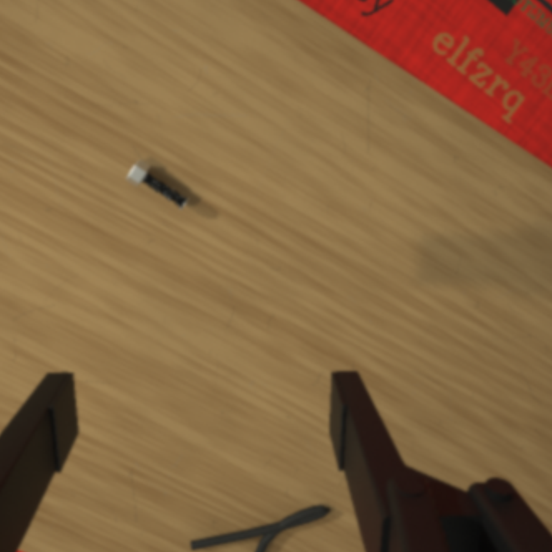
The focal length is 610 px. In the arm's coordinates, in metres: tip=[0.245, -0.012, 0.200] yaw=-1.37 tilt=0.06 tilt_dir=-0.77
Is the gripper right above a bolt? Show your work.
Bolt: pixel (153, 183)
Where the gripper would land: (206, 270)
Error right in the image ≈ -0.021 m
Error up in the image ≈ 0.039 m
Image right, in the arm's axes = (cos(yaw), sin(yaw)) = (cos(-1.37), sin(-1.37)) = (0.199, -0.980)
Image up, in the arm's axes = (-sin(yaw), cos(yaw)) = (0.980, 0.199)
Move = error right × image right + error up × image up = -0.021 × (0.199, -0.980) + 0.039 × (0.980, 0.199) = (0.034, 0.028) m
New position = tip + move = (0.245, -0.012) + (0.034, 0.028) = (0.279, 0.016) m
Distance to move = √(0.034² + 0.028²) = 0.044 m
Lined up (within 0.02 m)? 0.044 ≥ 0.02, so no
